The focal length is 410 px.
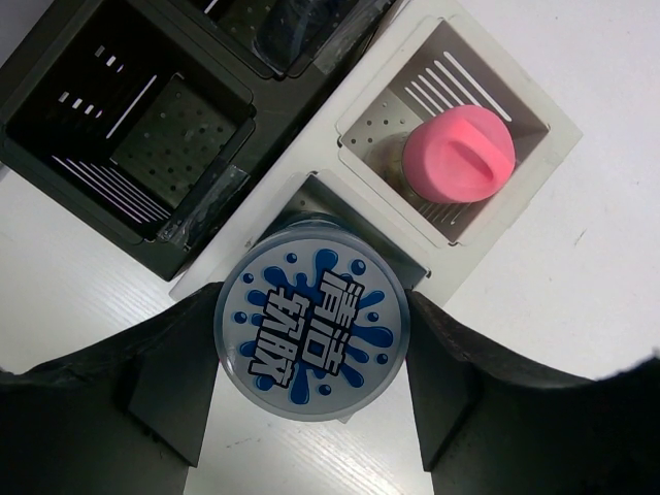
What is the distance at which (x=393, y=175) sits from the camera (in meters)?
0.206

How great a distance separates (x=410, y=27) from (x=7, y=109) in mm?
175

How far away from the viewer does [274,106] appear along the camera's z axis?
0.179 meters

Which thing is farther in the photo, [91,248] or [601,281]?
[601,281]

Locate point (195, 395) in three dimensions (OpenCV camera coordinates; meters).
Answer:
(-0.038, 0.041, 0.114)

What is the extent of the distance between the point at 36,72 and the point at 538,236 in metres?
0.350

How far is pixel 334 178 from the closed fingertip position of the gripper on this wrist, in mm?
61

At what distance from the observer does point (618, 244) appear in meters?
0.349

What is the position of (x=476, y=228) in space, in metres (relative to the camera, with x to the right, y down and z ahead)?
(0.071, -0.011, 0.196)

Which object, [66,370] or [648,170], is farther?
[648,170]

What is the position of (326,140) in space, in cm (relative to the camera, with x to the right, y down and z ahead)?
(-0.2, -5.0, 18.2)

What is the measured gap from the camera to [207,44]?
17.2 centimetres

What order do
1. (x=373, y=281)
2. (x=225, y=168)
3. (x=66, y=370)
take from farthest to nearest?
(x=225, y=168) > (x=373, y=281) > (x=66, y=370)

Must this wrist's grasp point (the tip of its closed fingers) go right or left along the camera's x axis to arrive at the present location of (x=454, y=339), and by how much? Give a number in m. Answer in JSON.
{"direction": "right", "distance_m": 0.035}

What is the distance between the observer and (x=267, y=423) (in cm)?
32.9

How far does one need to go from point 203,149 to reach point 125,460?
233 millimetres

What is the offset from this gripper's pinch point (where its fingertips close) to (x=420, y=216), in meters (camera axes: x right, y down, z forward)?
(0.049, -0.033, 0.042)

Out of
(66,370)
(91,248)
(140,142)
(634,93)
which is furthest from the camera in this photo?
(634,93)

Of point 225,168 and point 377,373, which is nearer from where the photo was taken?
point 377,373

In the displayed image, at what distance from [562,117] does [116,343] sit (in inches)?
8.31

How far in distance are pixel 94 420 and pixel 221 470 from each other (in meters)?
0.308

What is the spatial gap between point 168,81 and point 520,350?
0.347m

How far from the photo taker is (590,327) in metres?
0.354

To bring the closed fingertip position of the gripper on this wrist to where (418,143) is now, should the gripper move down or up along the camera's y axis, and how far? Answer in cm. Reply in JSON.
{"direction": "up", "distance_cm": 6.3}

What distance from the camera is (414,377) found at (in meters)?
0.125

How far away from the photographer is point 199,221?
7.11 inches

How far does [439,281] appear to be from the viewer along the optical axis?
0.644ft
